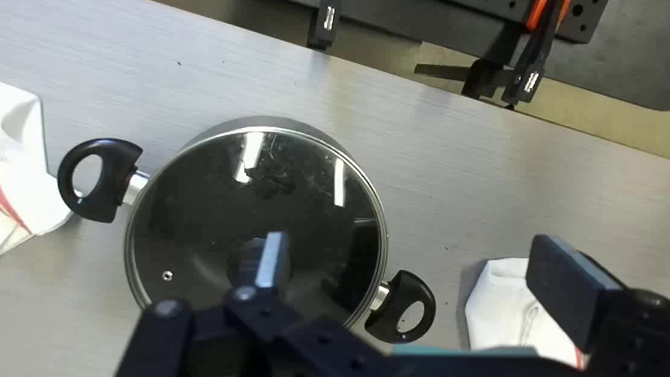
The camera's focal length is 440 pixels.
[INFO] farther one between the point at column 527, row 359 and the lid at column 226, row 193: the lid at column 226, row 193
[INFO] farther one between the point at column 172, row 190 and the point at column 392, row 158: the point at column 392, row 158
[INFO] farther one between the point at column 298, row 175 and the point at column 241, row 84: the point at column 241, row 84
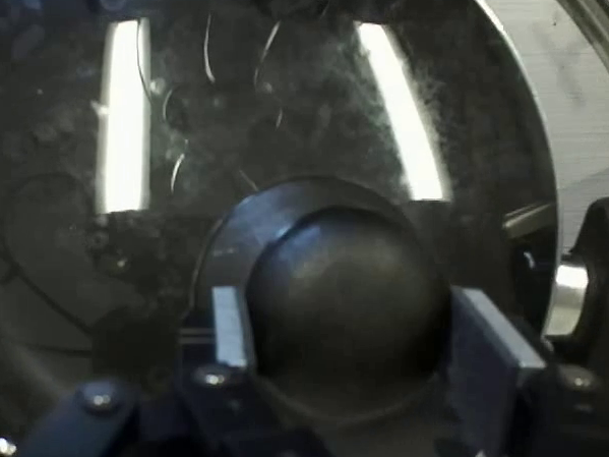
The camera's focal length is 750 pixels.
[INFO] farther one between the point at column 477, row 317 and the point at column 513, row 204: the point at column 513, row 204
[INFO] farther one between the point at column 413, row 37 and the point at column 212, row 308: the point at column 413, row 37
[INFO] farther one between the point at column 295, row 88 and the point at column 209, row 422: the point at column 295, row 88
